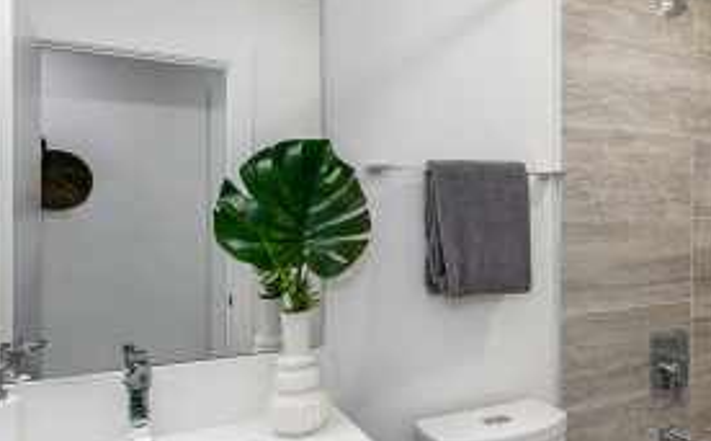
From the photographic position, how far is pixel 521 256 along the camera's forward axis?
5.43 ft

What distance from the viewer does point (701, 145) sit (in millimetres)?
1972

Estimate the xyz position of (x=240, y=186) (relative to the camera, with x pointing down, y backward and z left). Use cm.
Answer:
(-7, -149, 24)

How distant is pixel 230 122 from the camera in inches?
59.1

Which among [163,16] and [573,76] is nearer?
[163,16]

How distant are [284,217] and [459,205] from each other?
48 cm

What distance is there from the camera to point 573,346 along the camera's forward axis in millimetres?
1790

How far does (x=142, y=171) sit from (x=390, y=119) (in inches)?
23.7

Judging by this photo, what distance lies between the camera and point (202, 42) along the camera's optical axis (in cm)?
150

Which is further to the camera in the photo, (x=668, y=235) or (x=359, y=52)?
(x=668, y=235)

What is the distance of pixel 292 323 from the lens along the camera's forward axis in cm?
141

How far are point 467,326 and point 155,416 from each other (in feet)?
2.67

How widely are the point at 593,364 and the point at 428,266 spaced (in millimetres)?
678

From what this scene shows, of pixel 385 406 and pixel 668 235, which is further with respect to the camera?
pixel 668 235

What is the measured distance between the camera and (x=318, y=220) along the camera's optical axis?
1.43 m

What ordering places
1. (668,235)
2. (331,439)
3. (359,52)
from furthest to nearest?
(668,235)
(359,52)
(331,439)

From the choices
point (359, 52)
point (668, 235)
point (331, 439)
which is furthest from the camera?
point (668, 235)

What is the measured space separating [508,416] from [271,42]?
44.7 inches

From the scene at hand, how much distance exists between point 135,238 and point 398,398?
2.47 feet

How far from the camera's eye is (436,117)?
1.67 meters

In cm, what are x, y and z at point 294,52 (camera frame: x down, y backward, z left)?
(-41, -155, 13)

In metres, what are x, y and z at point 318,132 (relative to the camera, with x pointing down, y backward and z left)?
(-0.21, -1.56, 0.07)

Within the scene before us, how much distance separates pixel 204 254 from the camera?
1.48m
